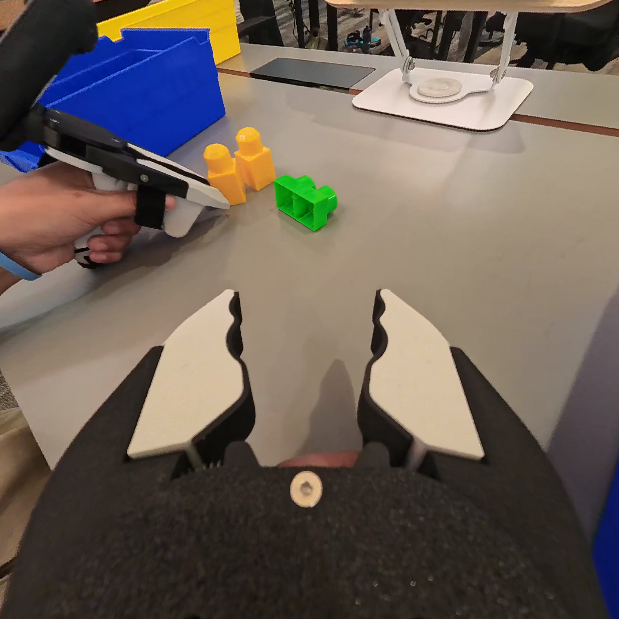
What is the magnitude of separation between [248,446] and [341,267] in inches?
7.89

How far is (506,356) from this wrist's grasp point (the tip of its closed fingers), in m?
0.148

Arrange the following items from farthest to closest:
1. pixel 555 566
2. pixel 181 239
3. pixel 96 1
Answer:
1. pixel 96 1
2. pixel 181 239
3. pixel 555 566

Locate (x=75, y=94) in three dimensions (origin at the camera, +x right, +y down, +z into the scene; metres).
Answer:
(-0.252, -0.232, 0.280)

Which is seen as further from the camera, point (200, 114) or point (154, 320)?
point (200, 114)

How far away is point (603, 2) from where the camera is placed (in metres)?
0.218

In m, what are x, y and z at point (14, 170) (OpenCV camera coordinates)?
(-0.487, -0.230, 0.429)

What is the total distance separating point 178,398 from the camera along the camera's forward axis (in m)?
0.071

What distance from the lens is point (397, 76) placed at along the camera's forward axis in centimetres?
45.1

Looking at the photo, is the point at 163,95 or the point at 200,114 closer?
the point at 163,95

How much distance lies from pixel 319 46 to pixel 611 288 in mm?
3096

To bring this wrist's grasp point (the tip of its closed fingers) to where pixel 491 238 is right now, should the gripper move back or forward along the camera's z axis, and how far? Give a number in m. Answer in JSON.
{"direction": "forward", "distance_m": 0.095}

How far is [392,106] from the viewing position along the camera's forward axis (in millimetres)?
391

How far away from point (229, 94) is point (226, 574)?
671mm

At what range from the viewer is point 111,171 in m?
0.202

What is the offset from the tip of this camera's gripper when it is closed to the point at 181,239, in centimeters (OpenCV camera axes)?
(-14.3, -6.9, 14.6)

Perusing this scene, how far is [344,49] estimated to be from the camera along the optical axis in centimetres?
256.2

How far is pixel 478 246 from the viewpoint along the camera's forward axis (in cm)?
23.5

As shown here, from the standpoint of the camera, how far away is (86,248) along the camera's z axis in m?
0.250

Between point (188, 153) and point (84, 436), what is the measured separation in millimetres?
446

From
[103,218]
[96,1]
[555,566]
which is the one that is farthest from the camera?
[96,1]

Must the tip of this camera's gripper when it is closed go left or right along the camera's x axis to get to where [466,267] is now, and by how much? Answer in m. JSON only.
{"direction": "right", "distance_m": 0.136}

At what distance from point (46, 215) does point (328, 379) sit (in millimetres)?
251

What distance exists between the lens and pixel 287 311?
0.726 feet

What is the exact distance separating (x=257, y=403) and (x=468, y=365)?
14.2 centimetres

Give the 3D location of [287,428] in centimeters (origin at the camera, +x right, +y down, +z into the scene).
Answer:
(-1.5, 7.9, 17.2)
